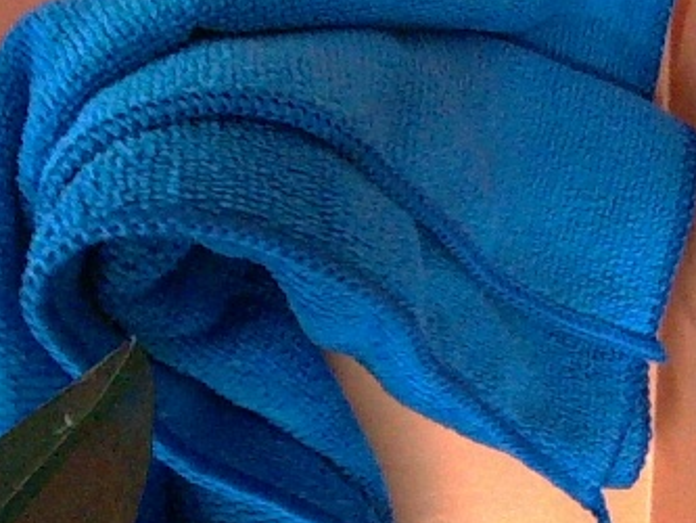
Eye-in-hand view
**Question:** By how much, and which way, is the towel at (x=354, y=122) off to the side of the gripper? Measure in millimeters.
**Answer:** 21 millimeters to the left

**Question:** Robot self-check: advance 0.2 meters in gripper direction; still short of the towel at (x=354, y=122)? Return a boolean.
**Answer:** false

